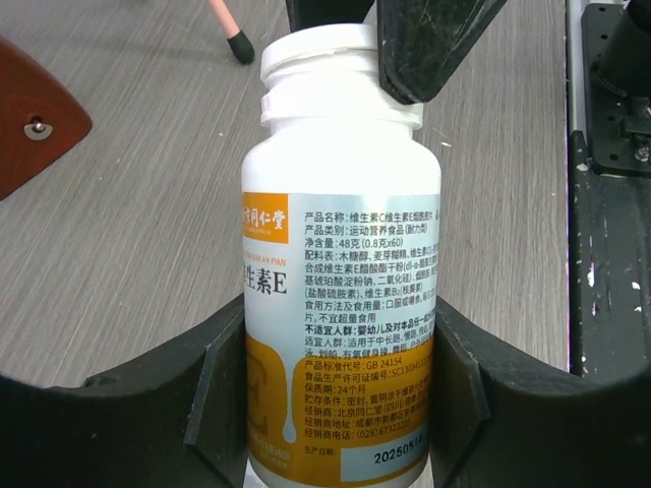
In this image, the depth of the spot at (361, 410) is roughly 3.7 in.
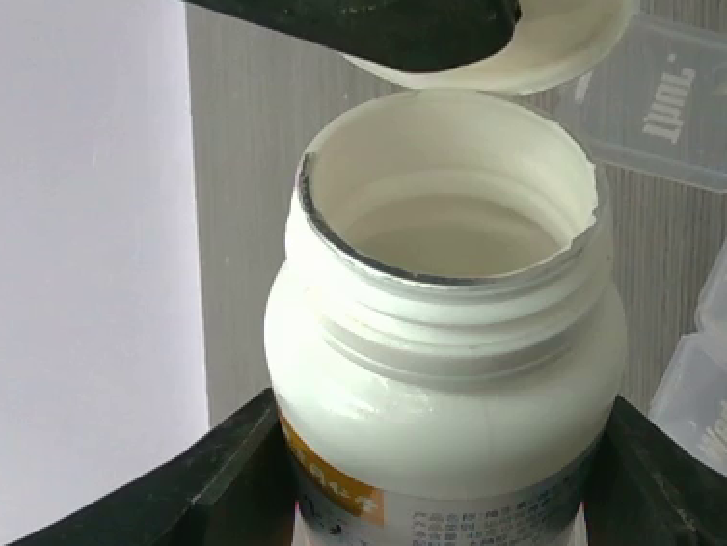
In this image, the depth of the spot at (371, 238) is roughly 4.2 in.
